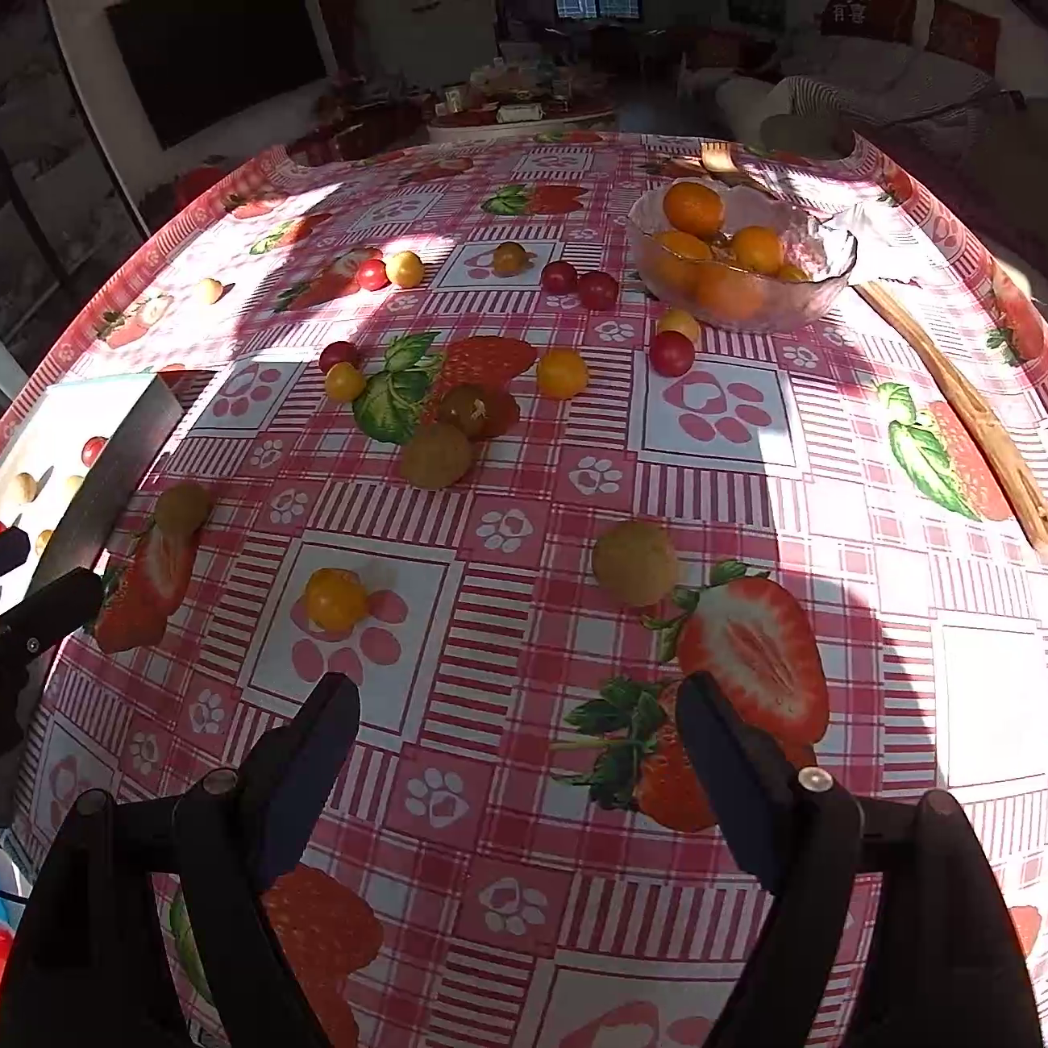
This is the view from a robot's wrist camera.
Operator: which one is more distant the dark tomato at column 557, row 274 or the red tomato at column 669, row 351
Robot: dark tomato
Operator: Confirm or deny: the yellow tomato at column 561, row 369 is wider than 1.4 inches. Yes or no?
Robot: no
